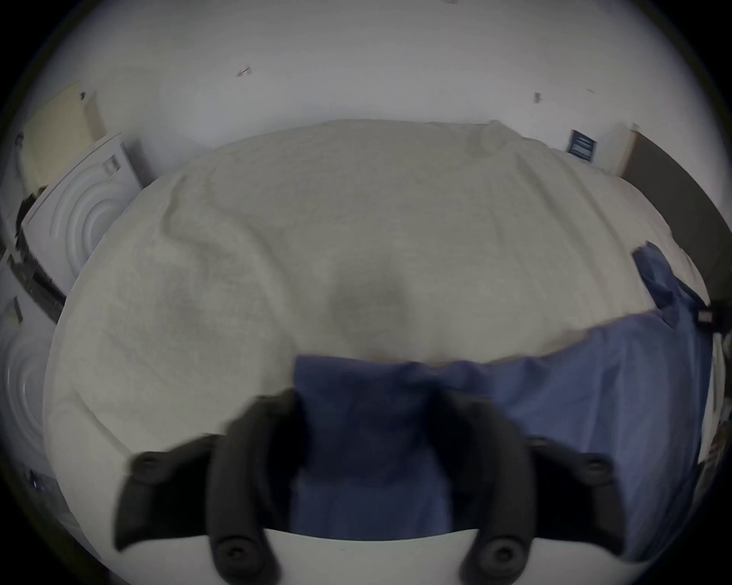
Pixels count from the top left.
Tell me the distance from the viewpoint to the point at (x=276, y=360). 11.5 cm
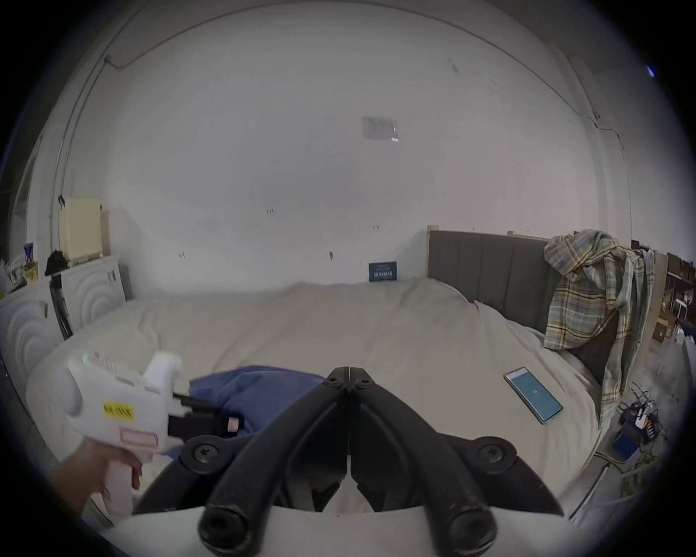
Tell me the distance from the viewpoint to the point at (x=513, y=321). 52.0 cm
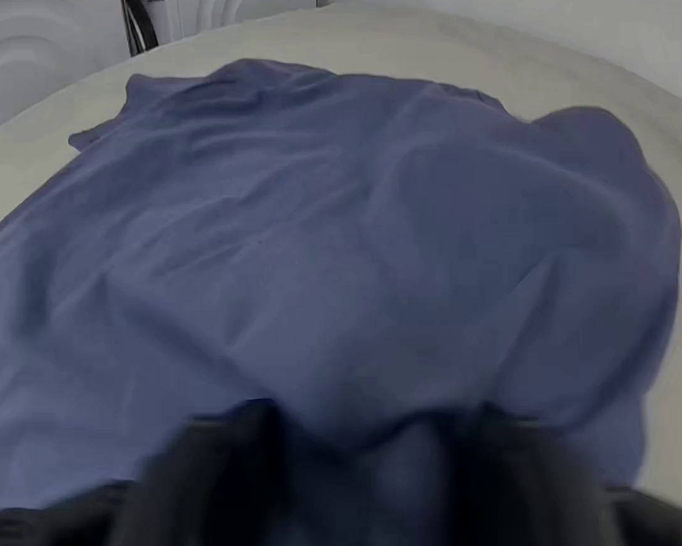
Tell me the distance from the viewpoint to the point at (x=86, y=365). 12.3 cm
